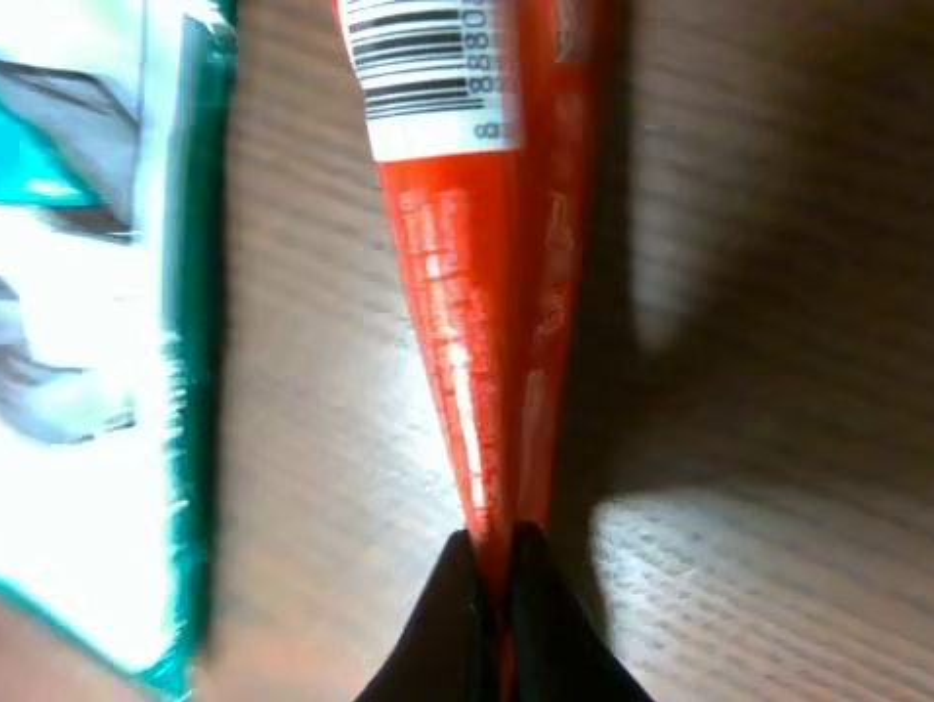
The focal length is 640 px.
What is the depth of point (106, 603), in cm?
14.4
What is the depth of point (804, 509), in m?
0.087
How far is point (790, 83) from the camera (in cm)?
6.9
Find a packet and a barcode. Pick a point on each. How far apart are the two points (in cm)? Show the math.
Packet: at (47, 104), depth: about 8.7 cm
Barcode: at (421, 42), depth: about 6.2 cm
Gap across the image: about 5.4 cm
Depth gap = 8.7 - 6.2 = 2.5 cm
Total distance = sqrt(gap across the image^2 + depth gap^2) = sqrt(5.4^2 + 2.5^2) = 6.0 cm
